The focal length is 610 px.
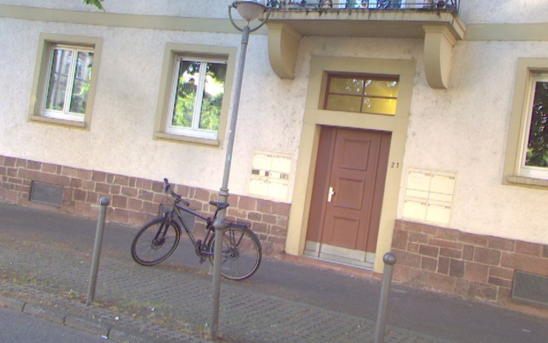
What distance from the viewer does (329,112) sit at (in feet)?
34.2

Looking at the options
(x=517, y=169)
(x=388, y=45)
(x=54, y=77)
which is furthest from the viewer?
(x=54, y=77)

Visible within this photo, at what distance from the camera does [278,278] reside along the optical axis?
8758 millimetres

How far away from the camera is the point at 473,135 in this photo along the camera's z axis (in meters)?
9.32

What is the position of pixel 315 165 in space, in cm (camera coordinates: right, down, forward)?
(72, -10, 1068)

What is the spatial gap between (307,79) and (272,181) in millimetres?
1803

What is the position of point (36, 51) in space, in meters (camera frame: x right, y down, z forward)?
(-4.96, -2.40, 12.67)

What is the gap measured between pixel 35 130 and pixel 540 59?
376 inches

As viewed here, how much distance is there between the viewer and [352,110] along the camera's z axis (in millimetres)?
12139

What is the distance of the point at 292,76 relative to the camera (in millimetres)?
10645

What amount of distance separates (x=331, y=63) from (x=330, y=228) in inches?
107

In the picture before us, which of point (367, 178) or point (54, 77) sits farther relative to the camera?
point (54, 77)

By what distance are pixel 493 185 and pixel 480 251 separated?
953mm

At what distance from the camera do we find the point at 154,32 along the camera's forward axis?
11.9 metres

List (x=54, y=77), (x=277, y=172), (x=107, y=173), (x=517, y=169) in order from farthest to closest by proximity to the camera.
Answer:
(x=54, y=77) > (x=107, y=173) > (x=277, y=172) > (x=517, y=169)

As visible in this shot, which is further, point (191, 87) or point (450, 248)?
point (191, 87)

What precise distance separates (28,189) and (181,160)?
3.50 m

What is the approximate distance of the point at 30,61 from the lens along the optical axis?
1270cm

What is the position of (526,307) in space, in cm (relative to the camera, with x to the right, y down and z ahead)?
(354, 183, 868)

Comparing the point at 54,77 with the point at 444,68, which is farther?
the point at 54,77

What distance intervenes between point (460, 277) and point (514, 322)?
4.04ft

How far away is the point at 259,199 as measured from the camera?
35.6 ft

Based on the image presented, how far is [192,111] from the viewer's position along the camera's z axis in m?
12.1
